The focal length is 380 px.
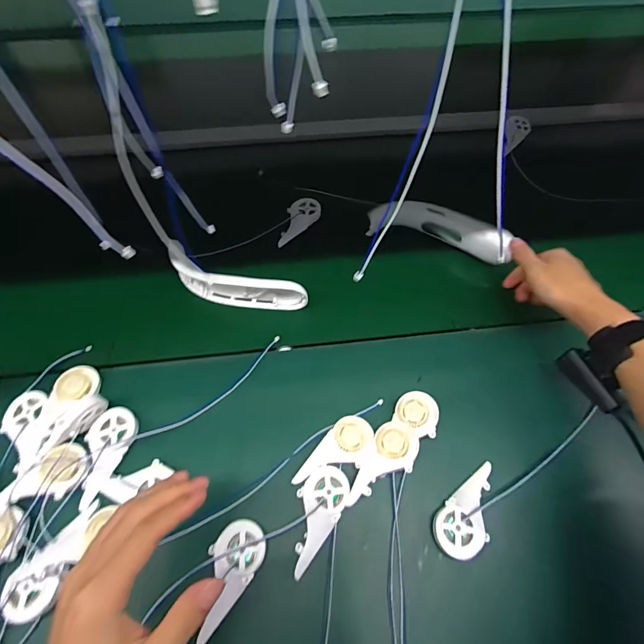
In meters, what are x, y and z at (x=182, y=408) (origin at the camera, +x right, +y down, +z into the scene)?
(-0.156, 0.095, 0.433)

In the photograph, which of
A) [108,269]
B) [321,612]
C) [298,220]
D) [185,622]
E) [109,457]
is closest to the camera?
[185,622]

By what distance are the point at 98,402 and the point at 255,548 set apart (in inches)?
8.54

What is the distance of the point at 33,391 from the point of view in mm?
427

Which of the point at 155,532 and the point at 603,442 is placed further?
the point at 603,442

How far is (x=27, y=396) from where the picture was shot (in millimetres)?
422

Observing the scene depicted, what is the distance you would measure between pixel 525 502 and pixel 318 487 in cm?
20.1

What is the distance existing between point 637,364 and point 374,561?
300 millimetres

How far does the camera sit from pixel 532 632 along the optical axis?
0.352 m

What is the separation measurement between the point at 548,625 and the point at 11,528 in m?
0.496

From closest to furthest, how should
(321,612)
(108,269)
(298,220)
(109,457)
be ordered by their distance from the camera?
(321,612)
(109,457)
(298,220)
(108,269)

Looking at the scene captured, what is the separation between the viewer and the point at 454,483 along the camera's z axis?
39.3cm

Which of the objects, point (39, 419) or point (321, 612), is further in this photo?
point (39, 419)

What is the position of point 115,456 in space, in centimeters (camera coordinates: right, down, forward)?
(-21.0, 13.5, 39.8)

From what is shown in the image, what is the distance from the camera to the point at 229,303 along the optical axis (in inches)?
20.15

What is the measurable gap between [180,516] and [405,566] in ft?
0.727

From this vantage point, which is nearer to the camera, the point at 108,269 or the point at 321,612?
the point at 321,612

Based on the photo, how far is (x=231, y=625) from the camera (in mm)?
343

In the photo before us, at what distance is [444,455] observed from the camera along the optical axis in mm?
410

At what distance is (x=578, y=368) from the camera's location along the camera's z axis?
0.403 m

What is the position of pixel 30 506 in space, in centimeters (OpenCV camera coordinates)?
(-27.6, 17.3, 37.3)

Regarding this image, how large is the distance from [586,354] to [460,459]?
6.68 inches

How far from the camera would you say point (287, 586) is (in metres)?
0.356
